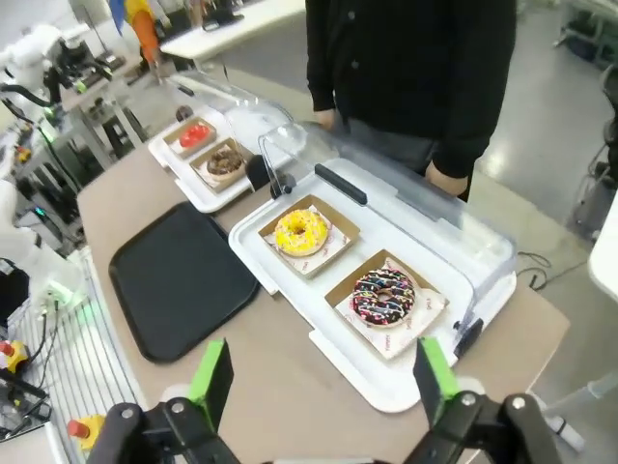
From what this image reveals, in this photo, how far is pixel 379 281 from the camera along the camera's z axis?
1.576 feet

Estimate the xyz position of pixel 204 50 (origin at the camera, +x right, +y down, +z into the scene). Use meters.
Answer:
(-0.408, -0.792, 1.267)

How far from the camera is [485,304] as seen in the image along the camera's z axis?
41.9cm

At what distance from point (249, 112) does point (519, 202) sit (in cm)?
125.8

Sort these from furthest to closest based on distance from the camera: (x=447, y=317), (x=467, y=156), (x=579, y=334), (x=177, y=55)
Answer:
(x=177, y=55), (x=579, y=334), (x=467, y=156), (x=447, y=317)

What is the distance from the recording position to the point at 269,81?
2.490m

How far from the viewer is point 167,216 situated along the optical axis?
750mm

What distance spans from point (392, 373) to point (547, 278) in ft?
3.406

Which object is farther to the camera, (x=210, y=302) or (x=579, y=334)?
(x=579, y=334)

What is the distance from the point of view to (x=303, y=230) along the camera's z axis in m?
0.585

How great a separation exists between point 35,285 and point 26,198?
1.429m

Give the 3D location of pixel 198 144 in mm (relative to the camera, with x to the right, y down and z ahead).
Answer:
(-267, -252, 850)

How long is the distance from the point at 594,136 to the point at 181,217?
2.022 metres

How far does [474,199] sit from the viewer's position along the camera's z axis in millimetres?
1422

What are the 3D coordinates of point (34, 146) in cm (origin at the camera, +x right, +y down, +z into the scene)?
(-157.9, -56.7, 158.6)

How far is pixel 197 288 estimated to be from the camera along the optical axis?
609 mm

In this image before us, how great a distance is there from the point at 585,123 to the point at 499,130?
57.2 cm

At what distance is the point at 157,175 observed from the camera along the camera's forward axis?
2.831 ft

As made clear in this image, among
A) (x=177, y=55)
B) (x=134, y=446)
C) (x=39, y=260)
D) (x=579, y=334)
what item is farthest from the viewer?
(x=177, y=55)

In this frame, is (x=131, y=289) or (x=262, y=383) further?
(x=131, y=289)

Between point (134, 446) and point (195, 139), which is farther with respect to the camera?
point (195, 139)

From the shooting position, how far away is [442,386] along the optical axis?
0.110 m

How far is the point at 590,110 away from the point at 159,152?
88.86 inches
